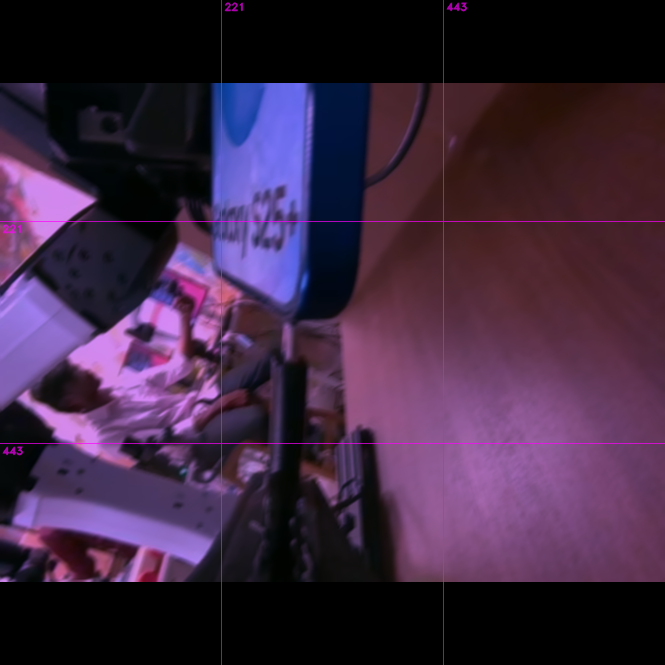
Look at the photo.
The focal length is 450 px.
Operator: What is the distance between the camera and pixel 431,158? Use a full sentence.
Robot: Along the camera's viewing axis, pixel 431,158 is 74.6 centimeters out.
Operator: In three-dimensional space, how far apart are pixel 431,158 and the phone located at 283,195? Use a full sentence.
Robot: Measured point to point, pixel 431,158 and the phone located at 283,195 are 75.7 centimeters apart.
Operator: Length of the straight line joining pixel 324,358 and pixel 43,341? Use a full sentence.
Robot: Going straight from pixel 324,358 to pixel 43,341 covers 243.8 centimeters.
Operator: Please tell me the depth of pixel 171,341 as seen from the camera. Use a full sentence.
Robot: From where the picture was taken, pixel 171,341 is about 264.3 centimeters away.
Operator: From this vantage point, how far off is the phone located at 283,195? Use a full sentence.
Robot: Looking through the camera, the phone located at 283,195 is about 5.7 centimeters away.
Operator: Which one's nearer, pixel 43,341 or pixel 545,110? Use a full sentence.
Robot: Of pixel 43,341 and pixel 545,110, the camera is closer to pixel 43,341.
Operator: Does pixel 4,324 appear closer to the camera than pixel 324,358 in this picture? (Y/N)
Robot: Y.
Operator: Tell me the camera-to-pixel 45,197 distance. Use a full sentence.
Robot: The estimated depth of pixel 45,197 from the camera is 235.3 centimeters.
